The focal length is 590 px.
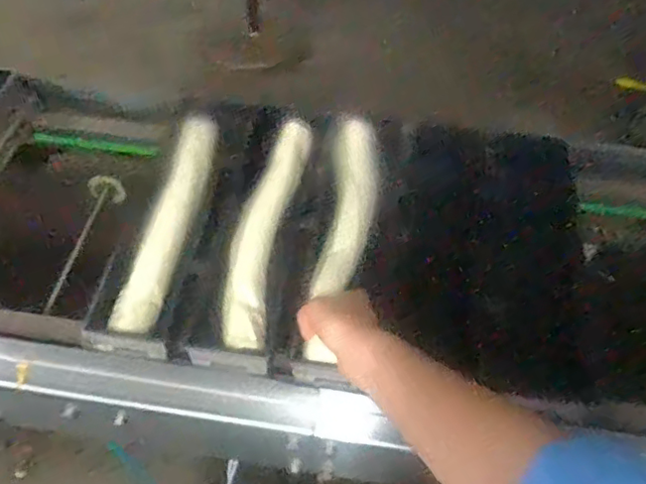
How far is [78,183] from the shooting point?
3.031ft

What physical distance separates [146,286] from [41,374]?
0.504 feet

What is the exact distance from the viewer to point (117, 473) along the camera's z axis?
4.219ft

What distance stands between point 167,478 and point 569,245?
3.355 feet

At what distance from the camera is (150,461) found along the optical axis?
1.271m

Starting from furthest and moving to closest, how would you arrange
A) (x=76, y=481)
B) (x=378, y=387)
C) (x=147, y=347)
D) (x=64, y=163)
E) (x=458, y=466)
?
(x=76, y=481) > (x=64, y=163) > (x=147, y=347) > (x=378, y=387) > (x=458, y=466)

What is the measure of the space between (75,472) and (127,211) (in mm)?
712

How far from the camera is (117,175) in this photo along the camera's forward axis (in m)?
0.936

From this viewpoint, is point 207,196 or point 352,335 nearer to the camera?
point 352,335

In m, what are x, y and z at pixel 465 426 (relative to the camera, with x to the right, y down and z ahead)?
(0.107, 0.139, 0.441)

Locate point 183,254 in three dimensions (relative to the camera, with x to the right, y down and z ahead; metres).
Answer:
(-0.165, 0.015, 0.697)

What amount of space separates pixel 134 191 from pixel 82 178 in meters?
0.079

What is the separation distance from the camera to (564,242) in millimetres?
599

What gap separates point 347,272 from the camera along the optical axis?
0.673 metres

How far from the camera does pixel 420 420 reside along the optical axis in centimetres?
46.4

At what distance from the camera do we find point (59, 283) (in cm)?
81.8

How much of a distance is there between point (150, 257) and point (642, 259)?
50.1cm

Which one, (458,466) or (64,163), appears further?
(64,163)

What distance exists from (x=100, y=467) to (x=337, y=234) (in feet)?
3.093

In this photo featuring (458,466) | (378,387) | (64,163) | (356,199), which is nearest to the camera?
(458,466)

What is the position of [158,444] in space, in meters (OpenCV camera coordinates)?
(-0.361, 0.445, 1.273)

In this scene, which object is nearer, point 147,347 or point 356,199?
point 147,347

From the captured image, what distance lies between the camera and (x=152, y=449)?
1.273 metres
